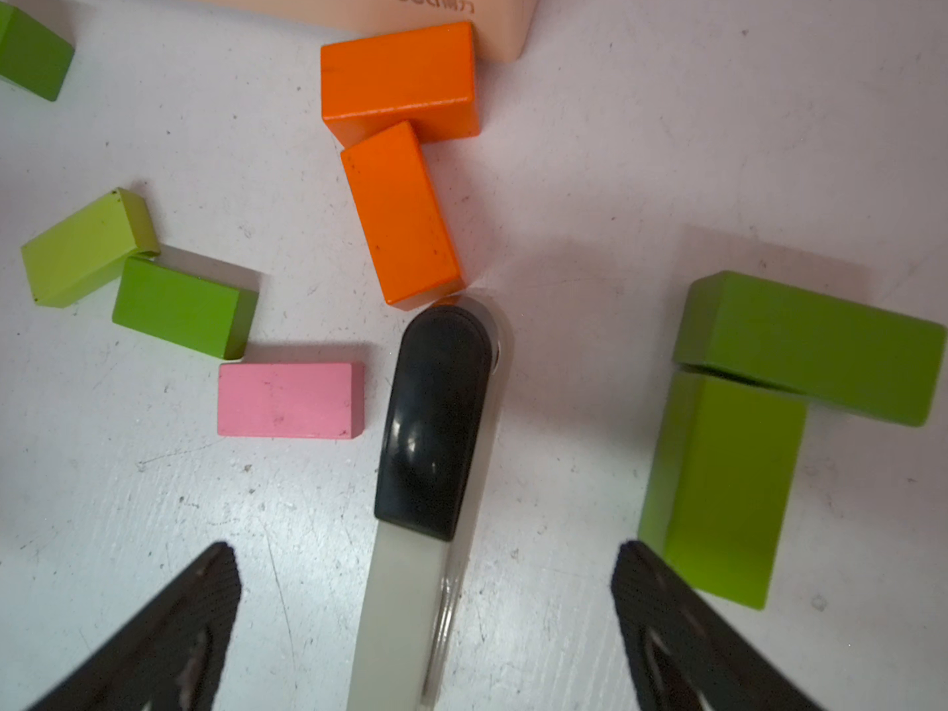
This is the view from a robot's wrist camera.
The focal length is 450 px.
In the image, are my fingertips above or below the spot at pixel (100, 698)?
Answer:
Above
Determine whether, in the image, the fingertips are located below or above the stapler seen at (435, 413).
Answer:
Below
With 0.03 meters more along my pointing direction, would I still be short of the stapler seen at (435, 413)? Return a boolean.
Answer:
True
